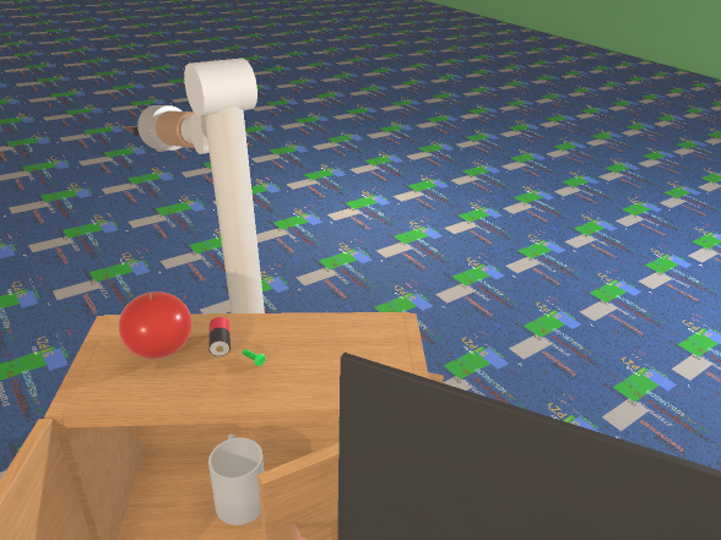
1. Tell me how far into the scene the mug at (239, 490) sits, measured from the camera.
Looks like 86.7 cm.
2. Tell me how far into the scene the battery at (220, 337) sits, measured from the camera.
Looks like 78.6 cm.
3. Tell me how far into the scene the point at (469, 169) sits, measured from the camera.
Looks like 208.8 cm.
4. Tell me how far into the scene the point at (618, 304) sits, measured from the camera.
Looks like 143.0 cm.
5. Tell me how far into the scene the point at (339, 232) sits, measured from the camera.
Looks like 168.7 cm.
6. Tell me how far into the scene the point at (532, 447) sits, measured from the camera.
Looks like 50.0 cm.
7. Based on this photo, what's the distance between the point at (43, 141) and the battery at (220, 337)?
Roughly 171.3 cm in a straight line.
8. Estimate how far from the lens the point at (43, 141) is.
Somewhere near 215.4 cm.
